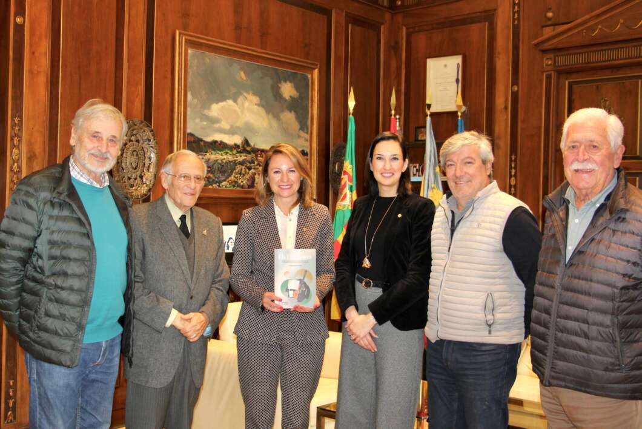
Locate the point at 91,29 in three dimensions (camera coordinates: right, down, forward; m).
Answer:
(-1.55, -1.25, 4.41)

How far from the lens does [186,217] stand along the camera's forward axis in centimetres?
290

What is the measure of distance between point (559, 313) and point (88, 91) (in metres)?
3.44

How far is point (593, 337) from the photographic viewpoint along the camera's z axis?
6.94 ft

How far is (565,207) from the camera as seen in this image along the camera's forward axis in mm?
2336

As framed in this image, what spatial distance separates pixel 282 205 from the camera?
2992 millimetres

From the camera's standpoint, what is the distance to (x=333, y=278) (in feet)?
9.81

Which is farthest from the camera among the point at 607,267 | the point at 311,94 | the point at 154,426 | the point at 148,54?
the point at 311,94

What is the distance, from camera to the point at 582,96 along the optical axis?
5781mm

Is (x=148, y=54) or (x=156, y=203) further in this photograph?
(x=148, y=54)

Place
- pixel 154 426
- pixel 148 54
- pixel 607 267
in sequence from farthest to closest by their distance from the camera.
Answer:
pixel 148 54 → pixel 154 426 → pixel 607 267

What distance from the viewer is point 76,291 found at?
235 centimetres

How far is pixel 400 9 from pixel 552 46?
1744 mm

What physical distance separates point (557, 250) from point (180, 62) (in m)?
3.52

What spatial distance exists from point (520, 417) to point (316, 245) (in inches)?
59.2

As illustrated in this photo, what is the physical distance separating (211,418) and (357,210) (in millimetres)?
1857

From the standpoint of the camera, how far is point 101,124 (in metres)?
2.54

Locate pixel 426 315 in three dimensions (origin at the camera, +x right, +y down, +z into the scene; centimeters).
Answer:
(45, 43, 278)

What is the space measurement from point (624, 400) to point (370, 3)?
5.35 metres

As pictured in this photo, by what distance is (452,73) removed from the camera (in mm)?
6516

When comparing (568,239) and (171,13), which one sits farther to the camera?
(171,13)

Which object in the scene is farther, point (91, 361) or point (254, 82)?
point (254, 82)

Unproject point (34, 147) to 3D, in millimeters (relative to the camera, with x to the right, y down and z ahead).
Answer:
(-1810, -421, 4137)
